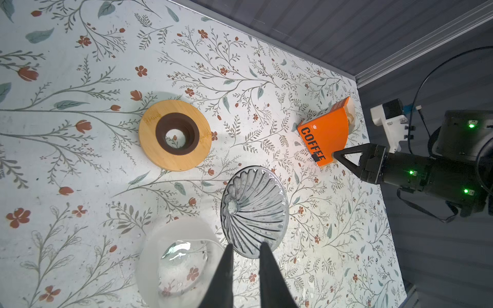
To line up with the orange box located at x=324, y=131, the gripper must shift right.
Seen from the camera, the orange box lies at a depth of 386 mm.
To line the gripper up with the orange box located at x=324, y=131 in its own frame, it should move 178 mm right and 42 mm down.
